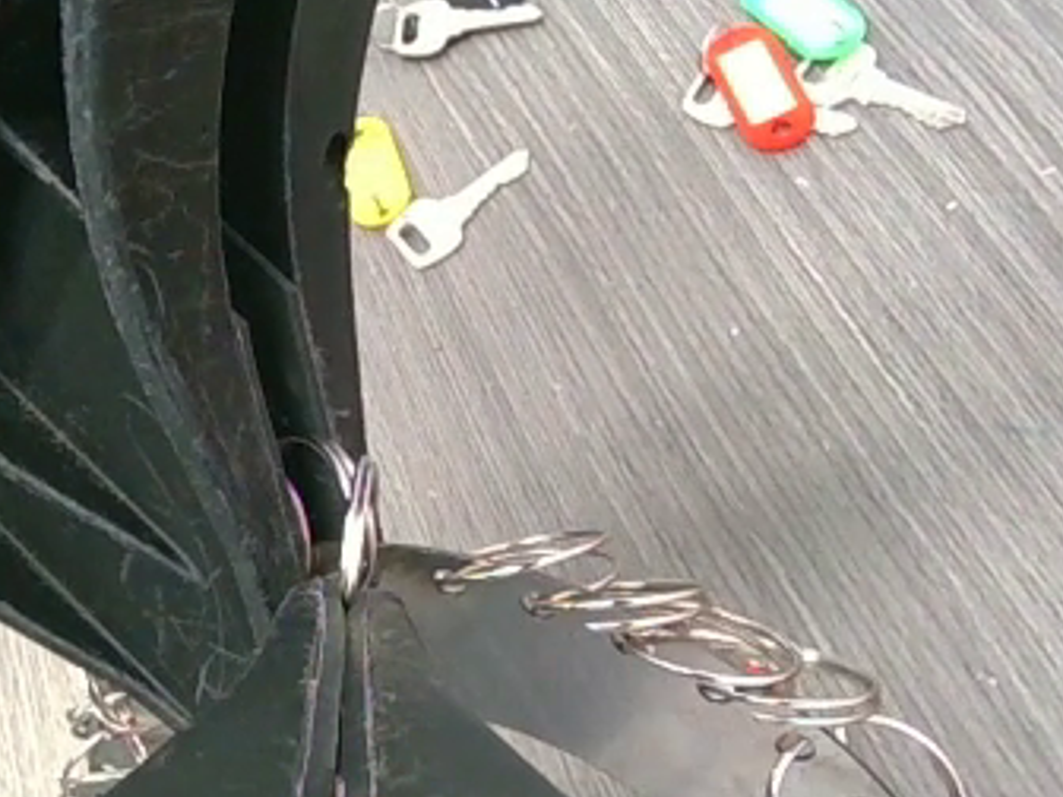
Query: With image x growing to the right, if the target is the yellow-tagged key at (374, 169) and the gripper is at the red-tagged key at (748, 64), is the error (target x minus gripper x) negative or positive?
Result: negative
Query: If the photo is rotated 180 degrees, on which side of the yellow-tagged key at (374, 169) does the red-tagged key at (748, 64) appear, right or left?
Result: left
